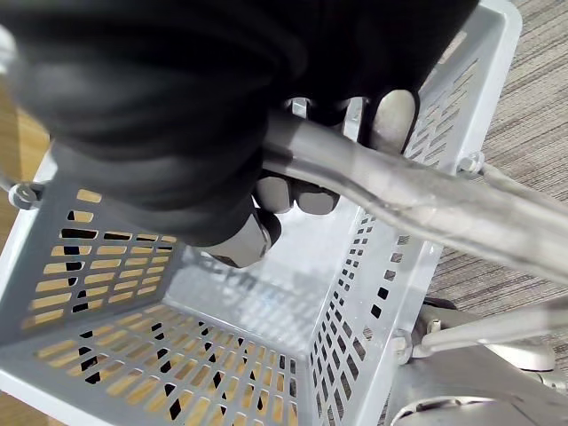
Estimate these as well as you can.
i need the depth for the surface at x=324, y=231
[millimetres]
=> 365 millimetres or so.
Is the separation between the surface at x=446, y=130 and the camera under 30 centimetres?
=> yes
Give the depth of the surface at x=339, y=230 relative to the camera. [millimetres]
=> 362 millimetres.
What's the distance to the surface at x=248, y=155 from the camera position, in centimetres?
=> It's roughly 6.2 centimetres from the lens.
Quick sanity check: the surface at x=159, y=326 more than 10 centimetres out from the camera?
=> yes
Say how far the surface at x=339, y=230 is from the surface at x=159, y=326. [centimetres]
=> The distance is about 24.8 centimetres.
